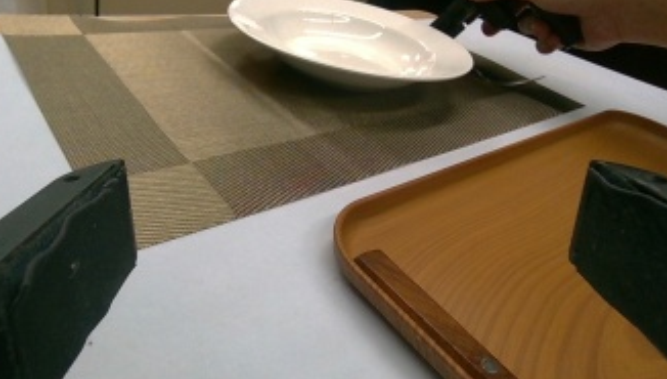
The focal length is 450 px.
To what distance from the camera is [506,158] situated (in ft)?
1.006

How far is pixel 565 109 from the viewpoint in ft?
1.431

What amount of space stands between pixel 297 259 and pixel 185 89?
0.565 ft

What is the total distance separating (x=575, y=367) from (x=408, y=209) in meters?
0.099

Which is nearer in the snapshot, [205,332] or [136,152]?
[205,332]

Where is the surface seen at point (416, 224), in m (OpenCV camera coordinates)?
(0.042, 0.018, 0.232)

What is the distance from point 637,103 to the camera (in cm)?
50.0

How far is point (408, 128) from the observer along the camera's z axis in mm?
331

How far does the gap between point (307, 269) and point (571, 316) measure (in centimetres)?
11.7

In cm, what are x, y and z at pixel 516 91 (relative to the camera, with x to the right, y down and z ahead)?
(18.3, -9.9, 45.3)

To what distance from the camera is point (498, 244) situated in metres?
0.232

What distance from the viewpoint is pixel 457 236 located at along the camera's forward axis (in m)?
0.231

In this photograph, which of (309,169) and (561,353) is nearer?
(561,353)

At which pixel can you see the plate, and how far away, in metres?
(346, 35), 0.447 metres

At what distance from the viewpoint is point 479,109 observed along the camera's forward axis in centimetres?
39.2

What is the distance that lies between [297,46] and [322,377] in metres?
0.318

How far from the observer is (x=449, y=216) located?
24.4 centimetres

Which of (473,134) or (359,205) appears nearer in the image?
(359,205)
